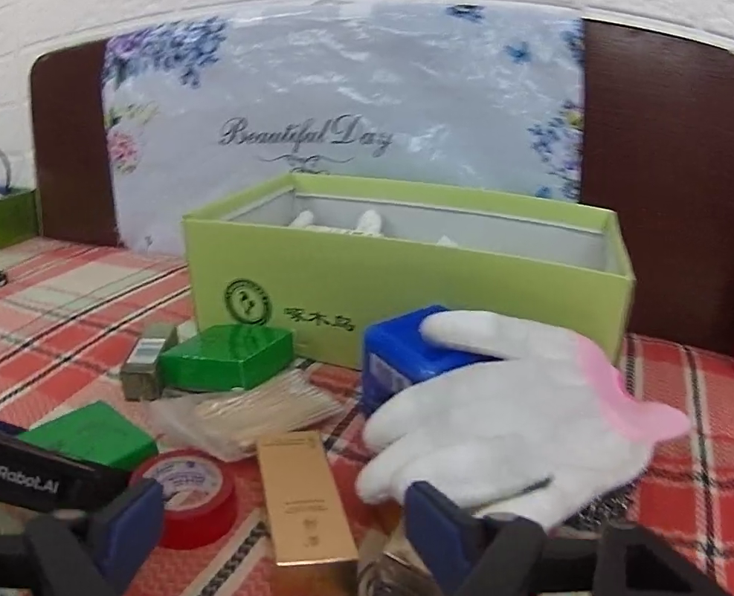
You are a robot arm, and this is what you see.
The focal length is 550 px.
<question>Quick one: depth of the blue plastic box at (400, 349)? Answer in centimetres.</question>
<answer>26.3 centimetres</answer>
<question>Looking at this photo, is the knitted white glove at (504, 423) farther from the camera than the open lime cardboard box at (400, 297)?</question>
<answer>No</answer>
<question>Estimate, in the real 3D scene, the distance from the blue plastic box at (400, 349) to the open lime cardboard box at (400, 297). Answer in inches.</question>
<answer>2.3 inches</answer>
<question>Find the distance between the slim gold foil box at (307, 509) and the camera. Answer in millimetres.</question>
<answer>201 millimetres</answer>
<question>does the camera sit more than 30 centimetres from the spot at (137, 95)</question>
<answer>Yes</answer>
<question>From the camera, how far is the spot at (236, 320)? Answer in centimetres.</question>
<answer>36.6 centimetres</answer>
